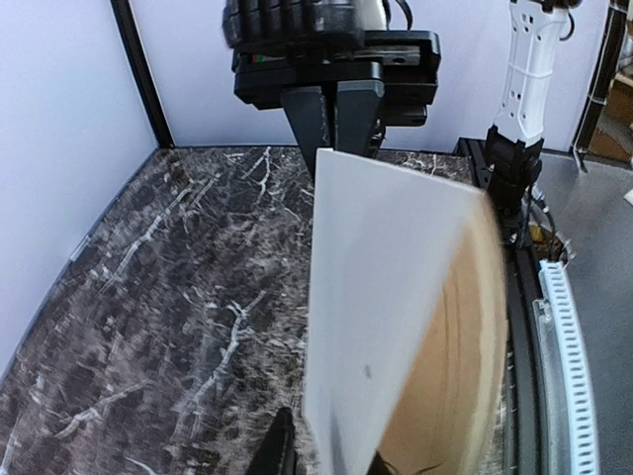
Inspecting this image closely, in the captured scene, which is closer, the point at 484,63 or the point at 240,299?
the point at 240,299

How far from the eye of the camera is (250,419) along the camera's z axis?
0.332 m

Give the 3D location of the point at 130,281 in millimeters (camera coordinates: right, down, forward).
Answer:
(-281, 67, 483)

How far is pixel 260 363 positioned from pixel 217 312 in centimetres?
9.8

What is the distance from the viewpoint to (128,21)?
0.580m

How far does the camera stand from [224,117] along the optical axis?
76.6 cm

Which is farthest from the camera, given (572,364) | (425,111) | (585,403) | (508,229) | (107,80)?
(107,80)

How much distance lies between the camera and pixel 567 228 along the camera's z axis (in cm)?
46.2

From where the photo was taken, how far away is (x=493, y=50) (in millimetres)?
519

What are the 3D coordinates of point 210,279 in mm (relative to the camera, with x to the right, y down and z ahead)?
(-141, 58, 472)

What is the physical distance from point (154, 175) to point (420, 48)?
2.209 feet

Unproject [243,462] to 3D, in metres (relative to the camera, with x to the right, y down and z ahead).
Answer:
(-0.014, 0.049, 0.062)

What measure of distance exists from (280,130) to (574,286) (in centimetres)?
67.3

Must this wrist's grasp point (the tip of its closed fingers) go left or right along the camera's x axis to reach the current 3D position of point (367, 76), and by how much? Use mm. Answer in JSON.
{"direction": "right", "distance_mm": 23}

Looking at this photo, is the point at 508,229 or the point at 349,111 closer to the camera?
the point at 349,111

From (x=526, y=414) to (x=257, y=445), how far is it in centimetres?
37.1

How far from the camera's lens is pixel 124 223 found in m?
0.584

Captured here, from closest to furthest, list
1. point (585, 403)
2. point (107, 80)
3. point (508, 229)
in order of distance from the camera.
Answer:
1. point (585, 403)
2. point (508, 229)
3. point (107, 80)

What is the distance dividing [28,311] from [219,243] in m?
0.383

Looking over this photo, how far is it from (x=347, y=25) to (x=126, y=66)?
2.576 feet

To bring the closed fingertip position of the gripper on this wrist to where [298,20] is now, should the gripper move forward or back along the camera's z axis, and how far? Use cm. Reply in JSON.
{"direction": "back", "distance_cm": 2.0}

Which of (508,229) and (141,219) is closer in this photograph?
(508,229)

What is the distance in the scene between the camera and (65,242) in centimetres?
54.1

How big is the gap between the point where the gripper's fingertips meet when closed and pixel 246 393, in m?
0.297

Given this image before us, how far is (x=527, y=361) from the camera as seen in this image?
13.14 inches

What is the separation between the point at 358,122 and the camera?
0.139 m

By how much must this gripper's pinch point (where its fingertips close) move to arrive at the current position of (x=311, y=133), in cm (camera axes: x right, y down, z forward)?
(-0.1, -10.1, 5.3)
